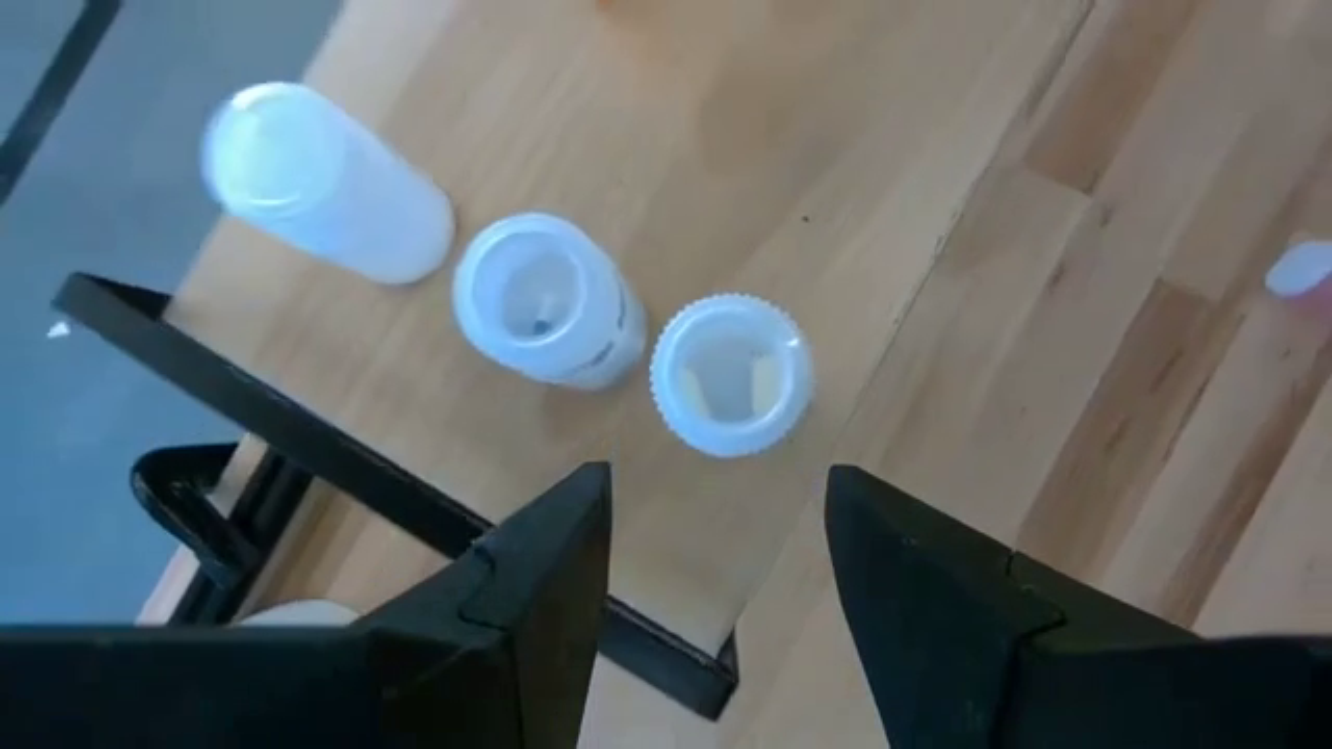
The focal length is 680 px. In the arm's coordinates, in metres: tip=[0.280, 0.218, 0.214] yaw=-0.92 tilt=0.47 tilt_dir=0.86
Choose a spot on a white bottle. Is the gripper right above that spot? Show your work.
White bottle: pixel (306, 175)
Spot straight below the gripper: (738, 480)
Offset right in the picture ≈ -0.090 m
Offset up in the picture ≈ 0.066 m
Picture right, in the arm's axes = (cos(yaw), sin(yaw)) = (cos(-0.92), sin(-0.92)) = (0.606, -0.796)
Picture up, in the arm's axes = (-sin(yaw), cos(yaw)) = (0.796, 0.606)
Move = offset right × picture right + offset up × picture up = -0.090 × (0.606, -0.796) + 0.066 × (0.796, 0.606) = (-0.002, 0.112) m
New position = tip + move = (0.280, 0.218) + (-0.002, 0.112) = (0.278, 0.330) m
Length of the move = √((-0.002)² + 0.112²) = 0.112 m
Lined up (within 0.02 m)? 0.112 ≥ 0.02, so no
